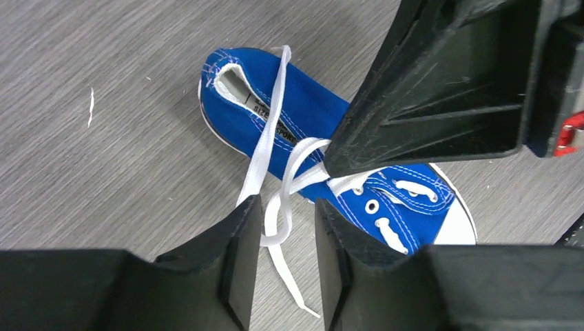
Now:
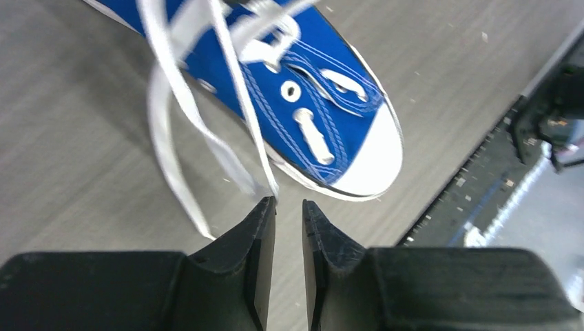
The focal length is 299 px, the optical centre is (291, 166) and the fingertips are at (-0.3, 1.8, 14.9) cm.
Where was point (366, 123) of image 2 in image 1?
[438, 221]
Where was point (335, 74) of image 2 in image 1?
[408, 183]
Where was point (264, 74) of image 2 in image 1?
[352, 197]
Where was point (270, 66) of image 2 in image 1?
[356, 190]
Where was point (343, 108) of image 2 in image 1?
[415, 210]
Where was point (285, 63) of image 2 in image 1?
[367, 186]
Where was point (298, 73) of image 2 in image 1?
[377, 191]
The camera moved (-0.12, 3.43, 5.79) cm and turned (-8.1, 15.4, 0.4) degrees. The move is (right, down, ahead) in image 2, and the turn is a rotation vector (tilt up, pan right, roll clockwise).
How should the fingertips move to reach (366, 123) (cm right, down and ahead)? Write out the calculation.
In image 1: (438, 221)
Lens distortion: small
With the camera's turn undone = (438, 221) rotated by (8.1, -15.4, -0.4) degrees = (347, 174)
Shift in y = 174 - 123 = 51 px
Pixels from centre = 174 - 166 = 8 px
Depth = (focal length * move down - pixels from centre * move ahead) / shift = (299 * 3.43 - 8 * 5.79) / 51 = (1025.57 - 46.32) / 51 = 979.25 / 51 = 19.2 cm
Right of the camera = (x - centre x) * depth / focal length = (366 - 291) * 19.2 / 299 = 4.8 cm
Down from the camera = (y - centre y) * depth / focal length = (123 - 166) * 19.2 / 299 = -2.8 cm
Offset = (right, down, depth) - fingertips = (4.8, -2.8, 19.2) - (-0.3, 1.8, 14.9) = (5.1, -4.6, 4.3) cm
Between the fingers? no
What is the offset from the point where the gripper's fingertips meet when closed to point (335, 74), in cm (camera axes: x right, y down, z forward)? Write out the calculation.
In image 1: (408, 183)
Lens distortion: small
With the camera's turn undone = (408, 183) rotated by (8.1, -15.4, -0.4) degrees = (322, 140)
Shift in y = 140 - 74 = 66 px
Pixels from centre = 140 - 166 = -26 px
Depth = (focal length * move down - pixels from centre * move ahead) / shift = (299 * 3.43 - (-26) * 5.79) / 66 = (1025.57 - (-150.54)) / 66 = 1176.11 / 66 = 17.8 cm
Right of the camera = (x - centre x) * depth / focal length = (335 - 291) * 17.8 / 299 = 2.6 cm
Down from the camera = (y - centre y) * depth / focal length = (74 - 166) * 17.8 / 299 = -5.5 cm
Offset = (right, down, depth) - fingertips = (2.6, -5.5, 17.8) - (-0.3, 1.8, 14.9) = (2.9, -7.3, 2.9) cm
Between the fingers? no
